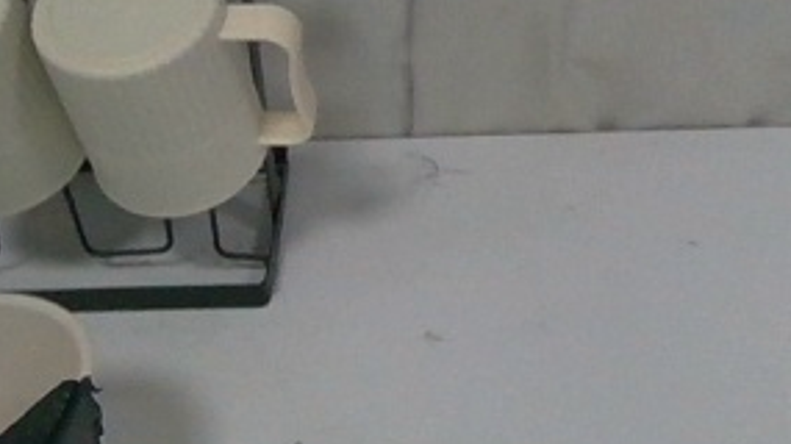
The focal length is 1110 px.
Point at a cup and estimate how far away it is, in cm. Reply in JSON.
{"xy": [140, 34], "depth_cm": 42.3}
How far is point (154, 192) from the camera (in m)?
0.47
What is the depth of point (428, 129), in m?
0.65
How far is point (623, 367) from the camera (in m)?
0.48
